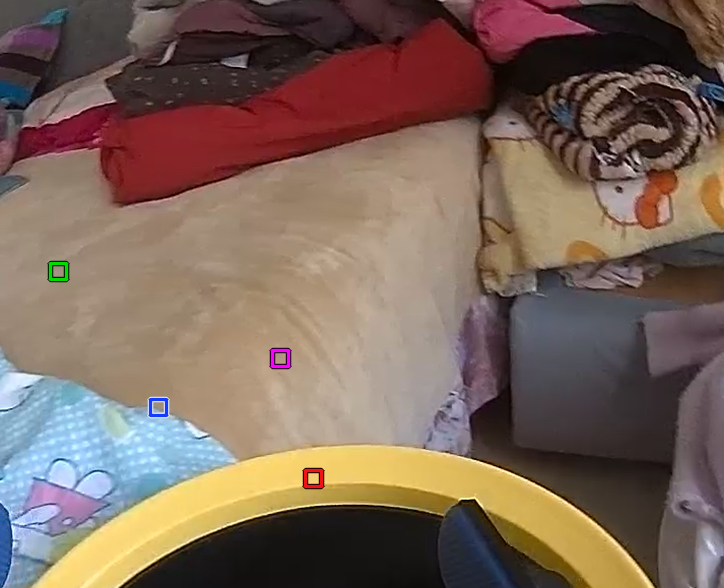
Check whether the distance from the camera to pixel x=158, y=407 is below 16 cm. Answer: no
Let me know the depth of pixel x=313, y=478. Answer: ~26.9 cm
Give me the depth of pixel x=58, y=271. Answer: ~63.4 cm
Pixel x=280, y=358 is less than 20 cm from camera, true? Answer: no
